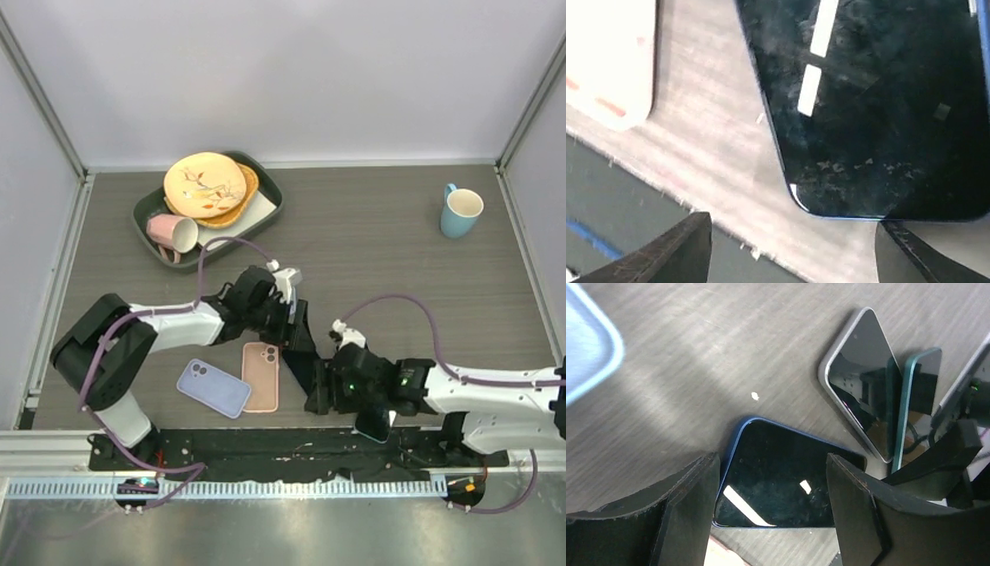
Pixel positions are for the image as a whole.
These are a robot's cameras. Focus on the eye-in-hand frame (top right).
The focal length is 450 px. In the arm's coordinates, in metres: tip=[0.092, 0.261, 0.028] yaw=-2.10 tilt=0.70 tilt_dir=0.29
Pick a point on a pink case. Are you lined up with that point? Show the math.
Pink case: at (594, 6)
Spot straight below the gripper: (811, 214)
Error right in the picture ≈ -0.104 m
Error up in the picture ≈ 0.067 m
Picture right, in the arm's axes = (cos(yaw), sin(yaw)) = (cos(-2.10), sin(-2.10)) = (-0.505, -0.863)
Picture up, in the arm's axes = (-sin(yaw), cos(yaw)) = (0.863, -0.505)
Move = error right × picture right + error up × picture up = -0.104 × (-0.505, -0.863) + 0.067 × (0.863, -0.505) = (0.110, 0.056) m
New position = tip + move = (0.092, 0.261) + (0.110, 0.056) = (0.202, 0.317) m
Length of the move = √(0.110² + 0.056²) = 0.123 m
Lined up (within 0.02 m)? 0.123 ≥ 0.02, so no
